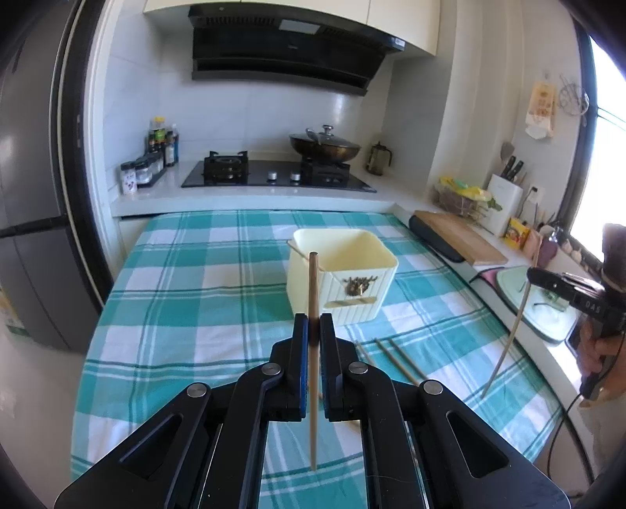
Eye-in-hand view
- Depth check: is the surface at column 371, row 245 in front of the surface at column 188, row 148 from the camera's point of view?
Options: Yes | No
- Yes
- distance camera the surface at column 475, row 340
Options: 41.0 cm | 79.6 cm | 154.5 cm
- 41.0 cm
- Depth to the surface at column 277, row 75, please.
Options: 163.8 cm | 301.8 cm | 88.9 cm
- 88.9 cm
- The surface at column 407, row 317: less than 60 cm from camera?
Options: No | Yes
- Yes
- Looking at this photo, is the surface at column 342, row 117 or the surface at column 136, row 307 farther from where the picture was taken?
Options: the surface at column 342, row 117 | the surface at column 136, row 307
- the surface at column 342, row 117
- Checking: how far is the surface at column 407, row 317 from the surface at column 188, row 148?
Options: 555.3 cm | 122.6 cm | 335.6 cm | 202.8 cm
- 122.6 cm
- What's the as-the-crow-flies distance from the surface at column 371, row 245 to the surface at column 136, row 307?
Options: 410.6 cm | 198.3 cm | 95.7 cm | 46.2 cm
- 46.2 cm
